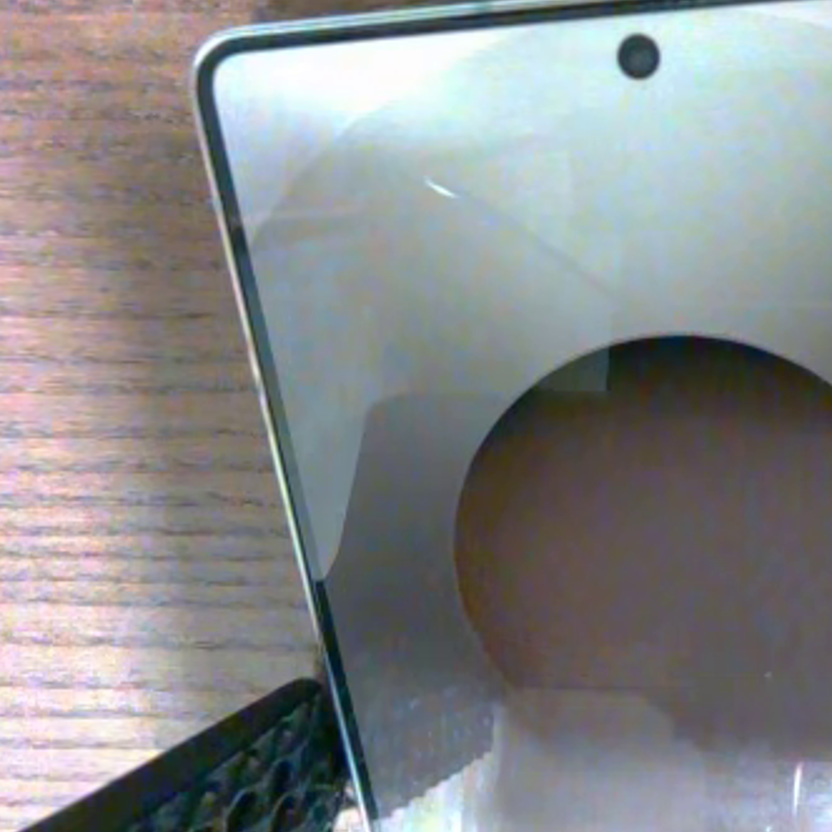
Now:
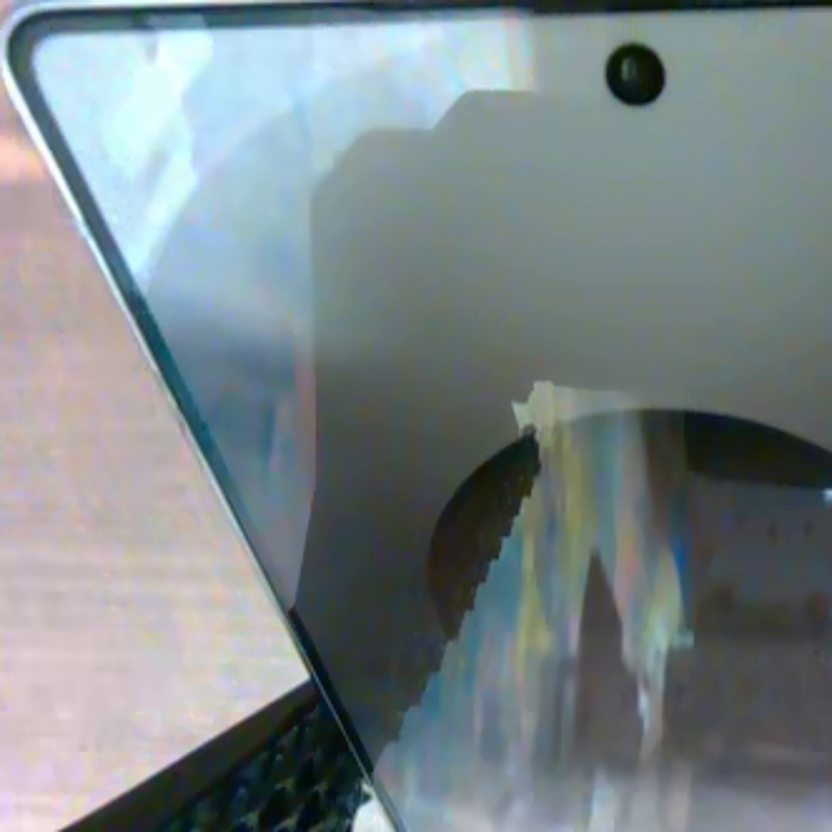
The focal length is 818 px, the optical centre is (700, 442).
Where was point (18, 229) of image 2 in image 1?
out of view
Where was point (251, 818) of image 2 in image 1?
on the gripper
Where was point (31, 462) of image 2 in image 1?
out of view
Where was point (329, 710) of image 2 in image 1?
on the gripper
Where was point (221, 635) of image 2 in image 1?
out of view
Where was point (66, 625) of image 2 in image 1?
out of view
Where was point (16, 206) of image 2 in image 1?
out of view
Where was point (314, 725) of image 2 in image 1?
on the gripper
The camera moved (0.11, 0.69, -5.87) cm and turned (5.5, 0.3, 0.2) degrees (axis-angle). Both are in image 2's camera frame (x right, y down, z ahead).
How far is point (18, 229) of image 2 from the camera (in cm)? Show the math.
In image 1: out of view, so can't triangulate
Depth ≈ 13.8 cm
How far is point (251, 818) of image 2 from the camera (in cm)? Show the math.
In image 1: it moves with the camera, so can't triangulate
Depth ≈ 7.7 cm
